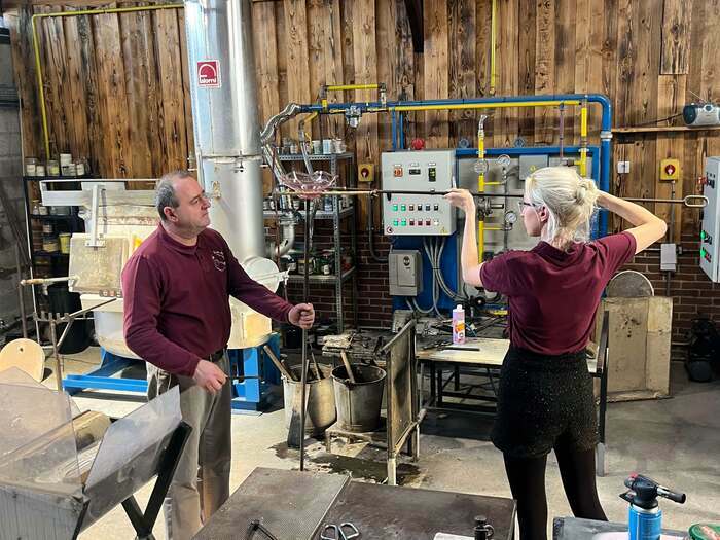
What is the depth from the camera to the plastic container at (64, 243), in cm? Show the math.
Edges: (64, 232), (64, 254)
True size parallel to the image plane ~ 17.8 cm
Size in pixels = 254 - 232 = 22 px
Focal length ~ 710 px
Depth = focal length * true size / size in pixels = 710 * 17.8 / 22 = 574.5 cm
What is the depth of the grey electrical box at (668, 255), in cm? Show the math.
Edges: (668, 243), (668, 271)
True size parallel to the image plane ~ 19.6 cm
Size in pixels = 271 - 243 = 28 px
Depth = focal length * true size / size in pixels = 710 * 19.6 / 28 = 497.0 cm
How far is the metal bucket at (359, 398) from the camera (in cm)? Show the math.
Edges: (360, 363), (360, 432)
True size parallel to the image plane ~ 36.9 cm
Size in pixels = 432 - 363 = 69 px
Depth = focal length * true size / size in pixels = 710 * 36.9 / 69 = 379.7 cm
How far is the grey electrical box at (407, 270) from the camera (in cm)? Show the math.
Edges: (405, 249), (405, 297)
True size parallel to the image plane ~ 34.3 cm
Size in pixels = 297 - 249 = 48 px
Depth = focal length * true size / size in pixels = 710 * 34.3 / 48 = 507.4 cm
